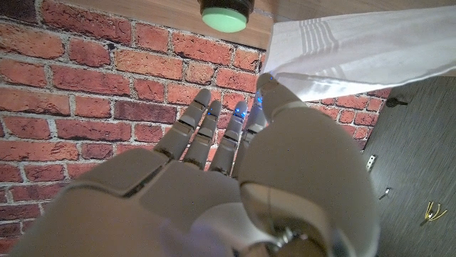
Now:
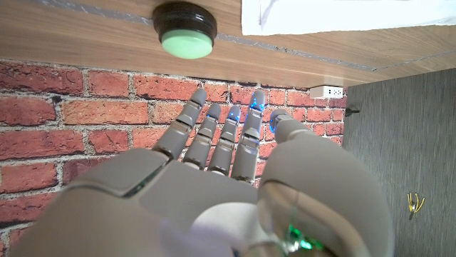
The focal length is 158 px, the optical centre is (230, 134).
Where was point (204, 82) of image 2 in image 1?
[237, 47]
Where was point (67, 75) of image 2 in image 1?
[119, 25]
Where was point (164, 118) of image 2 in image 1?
[195, 78]
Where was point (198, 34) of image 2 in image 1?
[234, 13]
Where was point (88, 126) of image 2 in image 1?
[134, 74]
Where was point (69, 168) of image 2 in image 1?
[119, 106]
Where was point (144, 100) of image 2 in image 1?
[180, 58]
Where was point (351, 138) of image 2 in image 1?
[386, 132]
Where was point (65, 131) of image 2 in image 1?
[116, 76]
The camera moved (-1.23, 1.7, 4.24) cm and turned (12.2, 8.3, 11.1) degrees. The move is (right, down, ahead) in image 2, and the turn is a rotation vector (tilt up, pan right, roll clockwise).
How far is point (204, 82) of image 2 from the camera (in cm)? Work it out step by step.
Match in image 1: (237, 47)
Lens distortion: small, but non-square pixels can throw off triangulation
Estimated depth ≈ 52.7 cm
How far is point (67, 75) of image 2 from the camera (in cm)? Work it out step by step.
Match in image 1: (119, 25)
Lens distortion: small, but non-square pixels can throw off triangulation
Estimated depth ≈ 38.0 cm
